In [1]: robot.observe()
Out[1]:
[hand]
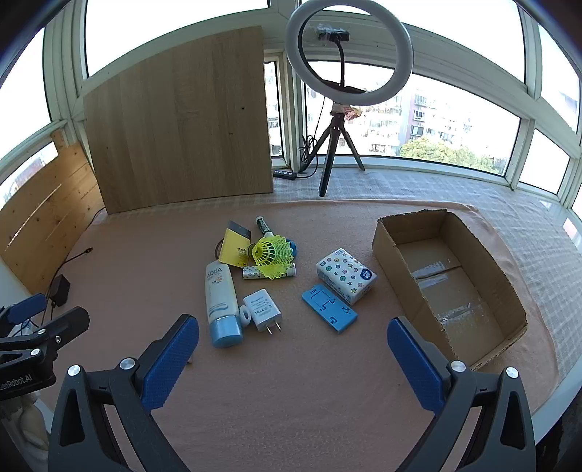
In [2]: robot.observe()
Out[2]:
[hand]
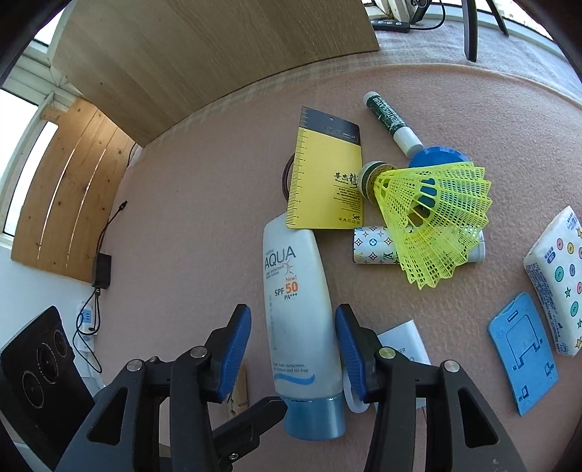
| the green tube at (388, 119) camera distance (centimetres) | 13.2 |
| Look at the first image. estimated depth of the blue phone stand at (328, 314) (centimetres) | 28.8 |
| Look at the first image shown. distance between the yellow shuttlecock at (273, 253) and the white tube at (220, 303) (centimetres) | 10.8 |
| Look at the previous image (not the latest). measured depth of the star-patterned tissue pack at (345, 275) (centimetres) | 30.3 |
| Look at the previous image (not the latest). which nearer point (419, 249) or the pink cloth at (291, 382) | pink cloth at (291, 382) |
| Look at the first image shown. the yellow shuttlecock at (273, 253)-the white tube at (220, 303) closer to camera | white tube |
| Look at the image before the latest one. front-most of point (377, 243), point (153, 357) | point (153, 357) |
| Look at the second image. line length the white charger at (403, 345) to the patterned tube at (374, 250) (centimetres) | 5.5 |
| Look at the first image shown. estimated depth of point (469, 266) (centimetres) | 30.5 |
